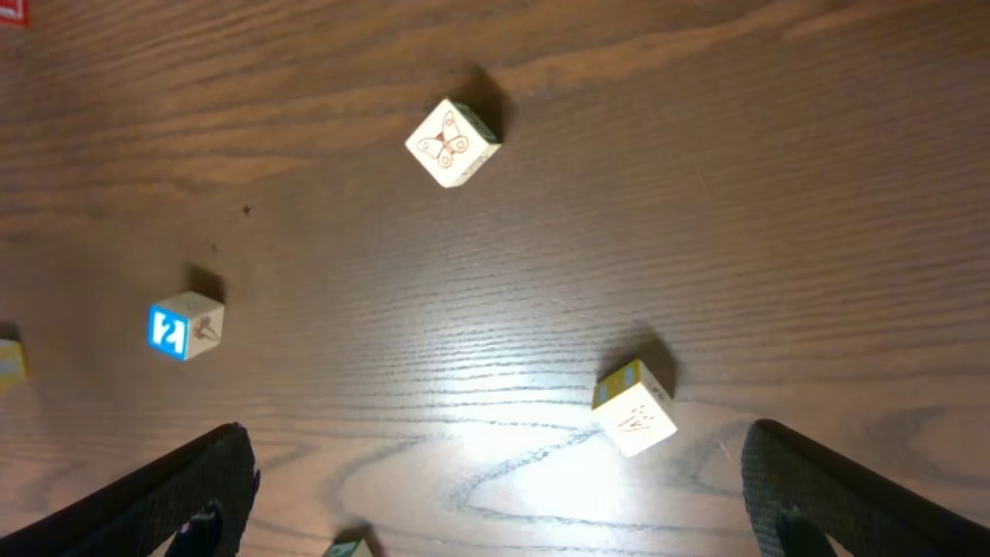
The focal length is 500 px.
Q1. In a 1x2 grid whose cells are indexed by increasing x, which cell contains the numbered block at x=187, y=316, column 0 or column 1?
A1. column 0

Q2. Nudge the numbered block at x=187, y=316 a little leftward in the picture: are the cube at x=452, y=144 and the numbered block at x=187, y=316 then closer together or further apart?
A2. further apart

